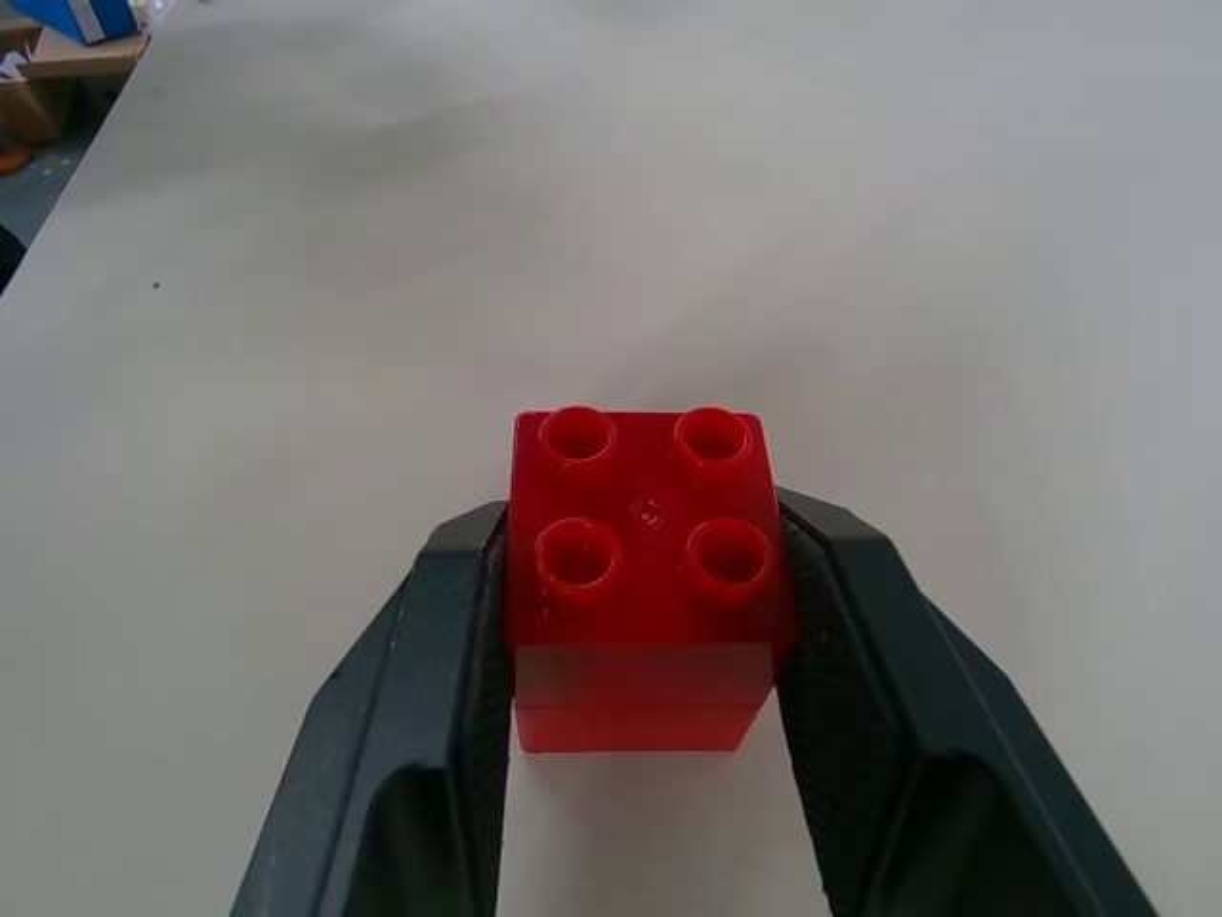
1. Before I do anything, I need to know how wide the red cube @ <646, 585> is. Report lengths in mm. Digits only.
29
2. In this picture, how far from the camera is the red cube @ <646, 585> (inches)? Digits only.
3.1
